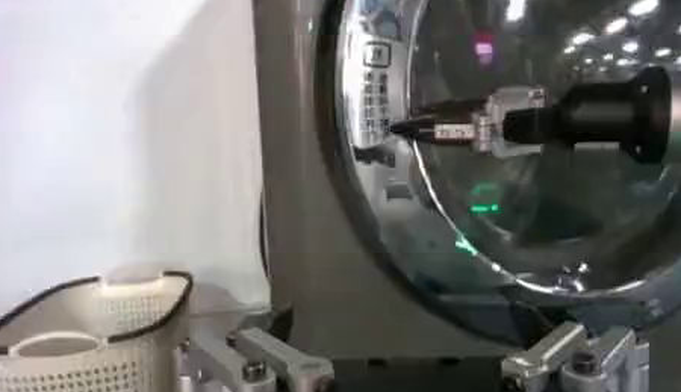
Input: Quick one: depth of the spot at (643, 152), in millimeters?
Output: 341 mm
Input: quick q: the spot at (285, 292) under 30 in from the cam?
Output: yep
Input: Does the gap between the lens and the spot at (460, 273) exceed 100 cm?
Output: nope
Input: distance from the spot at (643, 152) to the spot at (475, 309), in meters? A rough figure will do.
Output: 0.22 m
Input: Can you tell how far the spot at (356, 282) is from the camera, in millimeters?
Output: 517 mm
